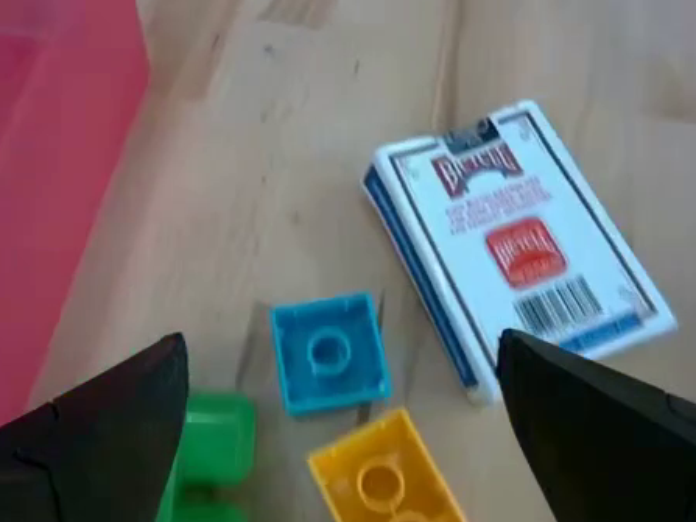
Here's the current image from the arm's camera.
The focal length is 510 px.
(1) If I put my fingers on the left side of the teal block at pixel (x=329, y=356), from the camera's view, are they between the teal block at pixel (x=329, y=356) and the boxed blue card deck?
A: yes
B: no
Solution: B
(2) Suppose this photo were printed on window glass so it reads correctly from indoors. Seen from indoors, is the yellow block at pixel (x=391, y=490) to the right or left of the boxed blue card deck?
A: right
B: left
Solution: B
